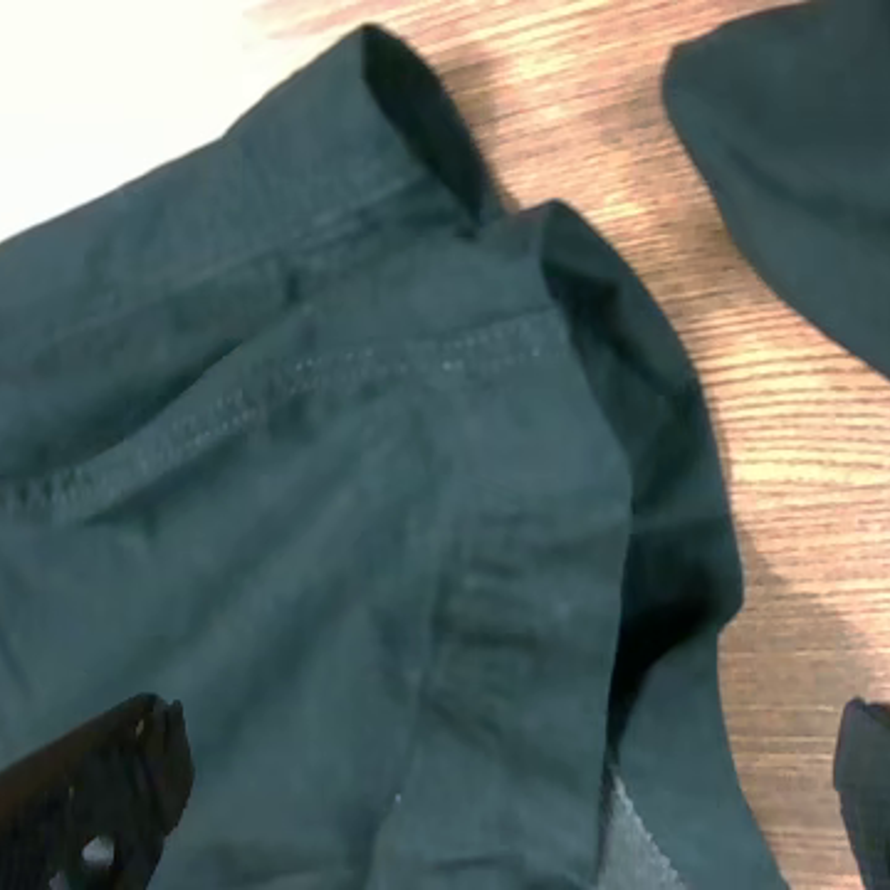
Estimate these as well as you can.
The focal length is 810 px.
(1) From the wrist camera view, is the black cloth @ (x=258, y=461) on the gripper's left side? Answer yes or no.
Solution: yes
(2) If the end effector travels 30 cm straight along where it's pointed, does it stop short of the black cloth @ (x=258, y=461)? Answer yes or no.
Solution: no
